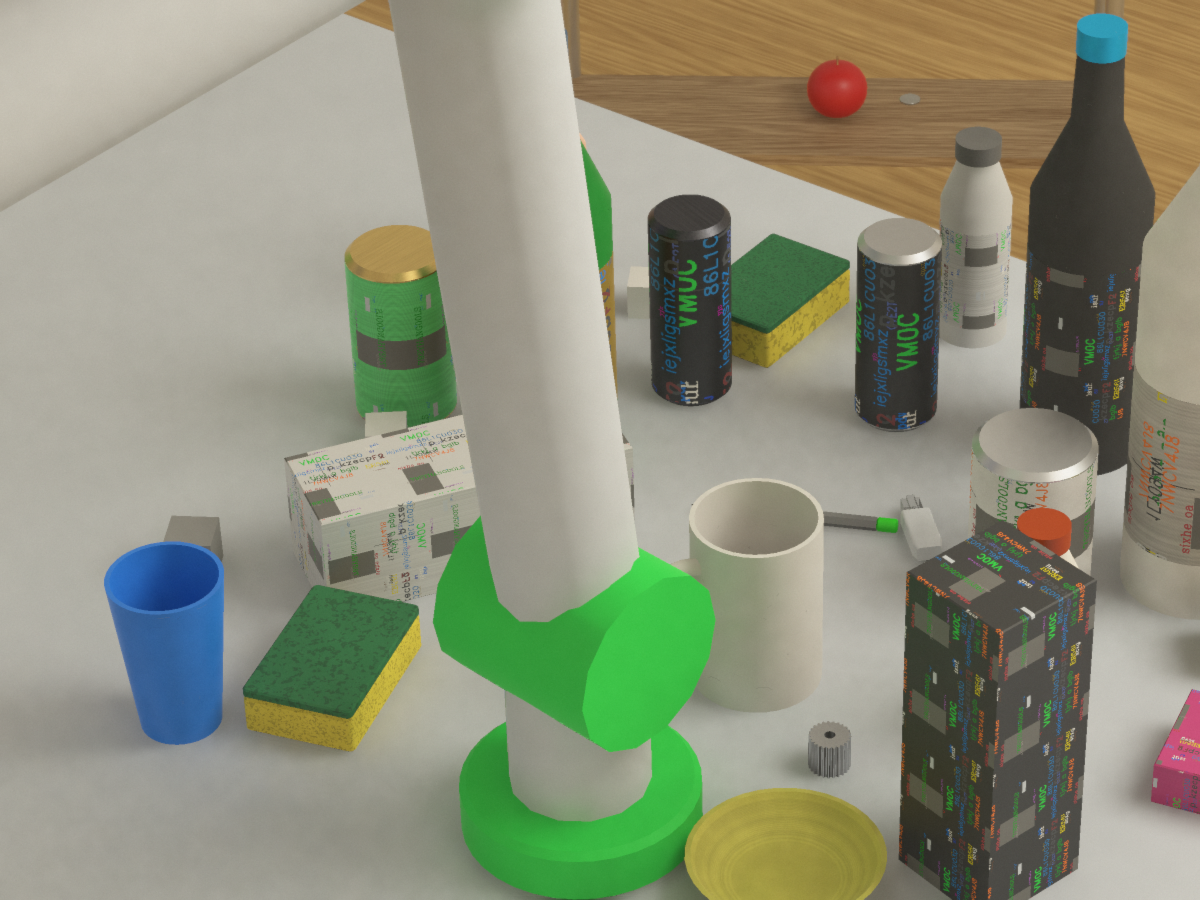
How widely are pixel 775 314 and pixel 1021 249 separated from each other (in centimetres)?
188.3

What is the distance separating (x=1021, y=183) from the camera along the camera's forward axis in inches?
169.82

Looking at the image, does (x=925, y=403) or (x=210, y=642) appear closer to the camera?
(x=210, y=642)

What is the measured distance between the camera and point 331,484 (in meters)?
2.15

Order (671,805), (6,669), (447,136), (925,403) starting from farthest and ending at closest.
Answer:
1. (925,403)
2. (6,669)
3. (671,805)
4. (447,136)

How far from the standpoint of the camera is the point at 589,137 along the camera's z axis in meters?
2.61

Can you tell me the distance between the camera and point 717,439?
2.30 meters

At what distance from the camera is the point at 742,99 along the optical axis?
3936 mm

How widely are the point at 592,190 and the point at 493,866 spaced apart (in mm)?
442

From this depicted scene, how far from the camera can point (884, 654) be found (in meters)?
2.11

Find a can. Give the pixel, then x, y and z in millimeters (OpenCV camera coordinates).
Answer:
[690, 299], at (58, -96, 2276)

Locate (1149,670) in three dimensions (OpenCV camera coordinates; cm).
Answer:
(32.2, 12.9, 209.4)

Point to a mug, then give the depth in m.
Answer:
[760, 592], 2.022 m

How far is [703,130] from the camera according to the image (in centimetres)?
388.3

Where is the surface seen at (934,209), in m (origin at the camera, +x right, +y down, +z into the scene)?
(0.400, -0.287, 4.270)

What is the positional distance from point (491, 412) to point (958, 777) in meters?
0.33

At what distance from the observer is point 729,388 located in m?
2.34

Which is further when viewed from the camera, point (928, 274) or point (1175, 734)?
point (928, 274)

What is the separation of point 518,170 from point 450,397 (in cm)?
64.8
